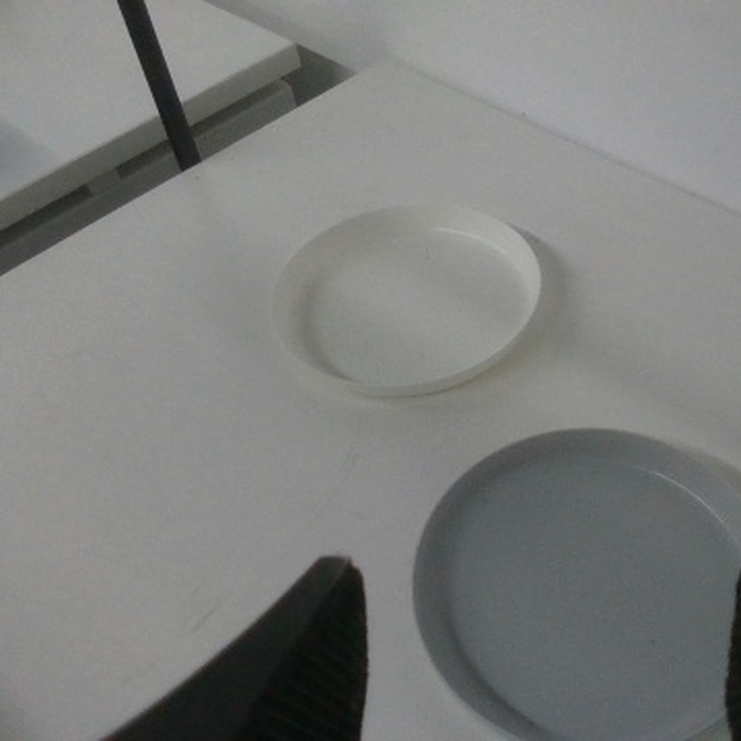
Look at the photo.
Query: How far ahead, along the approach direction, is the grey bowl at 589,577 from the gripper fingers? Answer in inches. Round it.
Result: roughly 13 in
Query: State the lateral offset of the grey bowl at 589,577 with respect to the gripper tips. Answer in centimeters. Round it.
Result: 4 cm right
